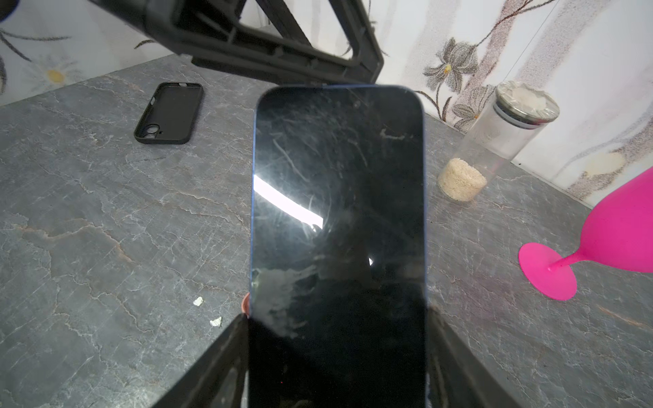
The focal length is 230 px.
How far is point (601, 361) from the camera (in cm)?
26.2
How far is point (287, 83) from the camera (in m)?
0.10
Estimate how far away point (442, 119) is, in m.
0.52
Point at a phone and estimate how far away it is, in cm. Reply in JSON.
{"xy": [338, 299], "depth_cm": 8.5}
